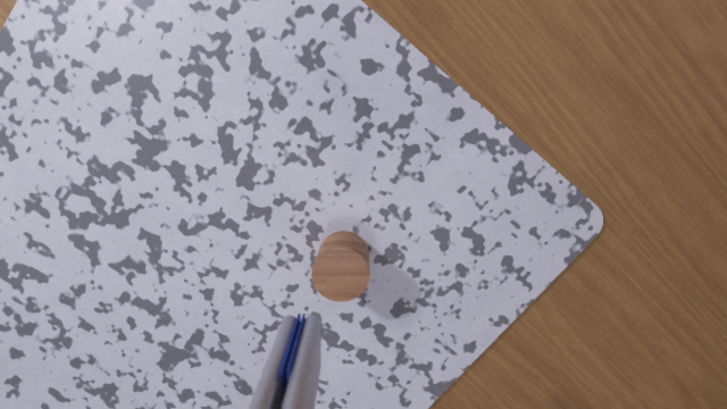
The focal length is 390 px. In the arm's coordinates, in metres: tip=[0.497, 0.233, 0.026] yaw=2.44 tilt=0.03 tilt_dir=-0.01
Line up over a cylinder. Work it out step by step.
Cylinder: at (341, 267)
Going straight down, the gripper lands at: (328, 249)
Error right in the image ~ 0.006 m
Error up in the image ~ -0.010 m
Image right, in the arm's axes = (cos(yaw), sin(yaw)) = (cos(2.44), sin(2.44)) = (-0.764, 0.645)
Image up, in the arm's axes = (-sin(yaw), cos(yaw)) = (-0.645, -0.764)
Move = error right * image right + error up * image up = 0.006 * (-0.764, 0.645) + (-0.010) * (-0.645, -0.764) = (0.002, 0.012) m
Goal = tip + move = (0.497, 0.233) + (0.002, 0.012) = (0.499, 0.245) m
Distance to move = sqrt(0.002**2 + 0.012**2) = 0.012 m
Lined up before moving (within 0.02 m)? 0.012 < 0.02, so yes
